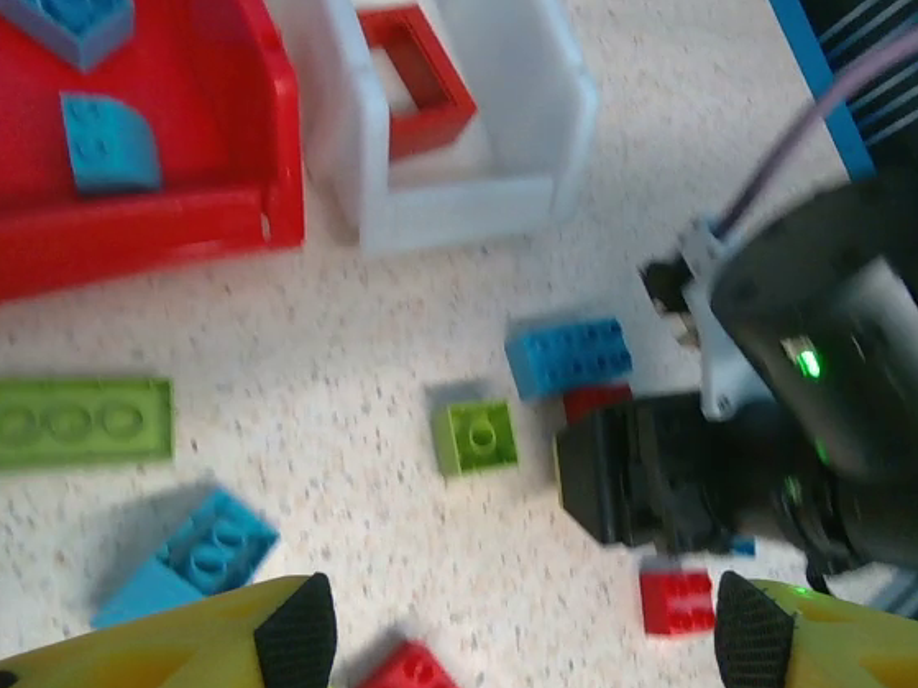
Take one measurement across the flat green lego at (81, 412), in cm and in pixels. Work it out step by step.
Real span ~ 3.2 cm
Opposite edges: (80, 377), (84, 465)
Apparent span = sqrt((84 - 80)**2 + (465 - 377)**2) = 88 px
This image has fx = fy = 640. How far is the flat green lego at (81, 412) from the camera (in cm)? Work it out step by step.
Depth = focal length * real span / apparent span = 640 * 3.2 / 88 = 23.3 cm
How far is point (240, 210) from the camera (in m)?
0.24
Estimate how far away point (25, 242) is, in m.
0.21
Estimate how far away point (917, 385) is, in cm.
14.6
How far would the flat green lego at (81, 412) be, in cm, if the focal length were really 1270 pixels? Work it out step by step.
Depth = focal length * real span / apparent span = 1270 * 3.2 / 88 = 46.2 cm
